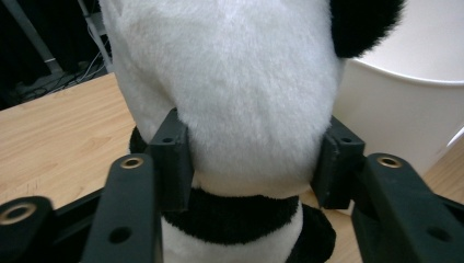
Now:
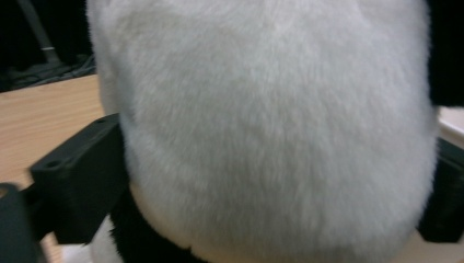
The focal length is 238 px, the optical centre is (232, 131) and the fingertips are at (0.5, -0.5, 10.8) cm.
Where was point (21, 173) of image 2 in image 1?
[51, 169]
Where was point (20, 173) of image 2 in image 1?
[49, 169]
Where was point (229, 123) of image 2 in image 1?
[204, 81]
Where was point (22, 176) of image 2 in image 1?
[52, 171]
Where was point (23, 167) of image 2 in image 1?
[52, 163]
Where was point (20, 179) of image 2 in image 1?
[51, 173]
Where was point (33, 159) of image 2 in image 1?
[58, 156]
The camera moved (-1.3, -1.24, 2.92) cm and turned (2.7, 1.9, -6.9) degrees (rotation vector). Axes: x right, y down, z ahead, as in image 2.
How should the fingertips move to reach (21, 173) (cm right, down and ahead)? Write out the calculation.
Match in image 1: (51, 169)
Lens distortion: small
Without the rotation = (51, 169) rotated by (-2.7, -1.9, 6.9) degrees = (33, 158)
Shift in y = 158 - 173 = -15 px
Pixels from centre = 158 - 131 = 27 px
Depth = (focal length · move down - pixels from centre · move ahead) / shift = (238 · (-1.24) - 27 · 2.92) / (-15) = (-295.12 - 78.84) / (-15) = -373.96 / (-15) = 24.9 cm
Right of the camera ≈ -22.3 cm
Down from the camera ≈ 4.4 cm
From the fingertips = (right, down, depth) - fingertips = (-22.3, 4.4, 24.9) - (0.5, -0.5, 10.8) = (-22.8, 4.9, 14.1) cm
Between the fingers? no
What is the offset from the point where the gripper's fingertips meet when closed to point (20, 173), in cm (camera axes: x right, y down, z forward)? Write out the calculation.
Match in image 1: (49, 169)
Lens distortion: small
Without the rotation = (49, 169) rotated by (-2.7, -1.9, 6.9) degrees = (31, 158)
Shift in y = 158 - 173 = -15 px
Pixels from centre = 158 - 131 = 27 px
Depth = (focal length · move down - pixels from centre · move ahead) / shift = (238 · (-1.24) - 27 · 2.92) / (-15) = (-295.12 - 78.84) / (-15) = -373.96 / (-15) = 24.9 cm
Right of the camera ≈ -22.4 cm
Down from the camera ≈ 4.4 cm
From the fingertips = (right, down, depth) - fingertips = (-22.4, 4.4, 24.9) - (0.5, -0.5, 10.8) = (-22.9, 4.9, 14.1) cm
Between the fingers? no
